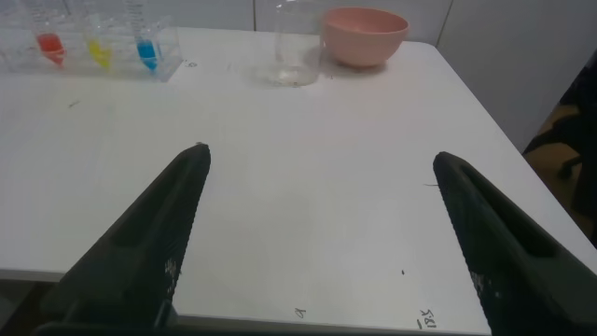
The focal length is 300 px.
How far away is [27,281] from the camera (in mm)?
232

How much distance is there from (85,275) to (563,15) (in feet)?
2.975

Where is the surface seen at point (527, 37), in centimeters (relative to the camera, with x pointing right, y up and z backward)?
(51.4, 29.7, -66.6)

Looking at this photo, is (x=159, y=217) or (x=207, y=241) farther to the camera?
(x=207, y=241)

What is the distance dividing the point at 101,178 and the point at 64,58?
289 mm

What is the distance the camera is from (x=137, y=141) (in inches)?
13.88

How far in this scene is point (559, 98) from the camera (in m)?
0.782

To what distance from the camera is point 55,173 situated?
309 millimetres

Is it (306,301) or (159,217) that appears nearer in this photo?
(159,217)

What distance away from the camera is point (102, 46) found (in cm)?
44.1

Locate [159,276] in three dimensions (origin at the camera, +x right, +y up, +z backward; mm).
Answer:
(-36, -28, -79)

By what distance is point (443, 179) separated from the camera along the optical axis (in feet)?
0.370

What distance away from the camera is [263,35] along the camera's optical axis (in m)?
0.639

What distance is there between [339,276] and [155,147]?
0.250 m

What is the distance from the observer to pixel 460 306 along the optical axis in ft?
0.743

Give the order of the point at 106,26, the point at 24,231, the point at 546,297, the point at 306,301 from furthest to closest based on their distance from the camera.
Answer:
the point at 106,26, the point at 24,231, the point at 306,301, the point at 546,297

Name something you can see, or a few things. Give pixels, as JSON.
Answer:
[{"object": "beaker", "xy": [298, 42]}]

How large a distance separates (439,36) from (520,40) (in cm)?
18.9
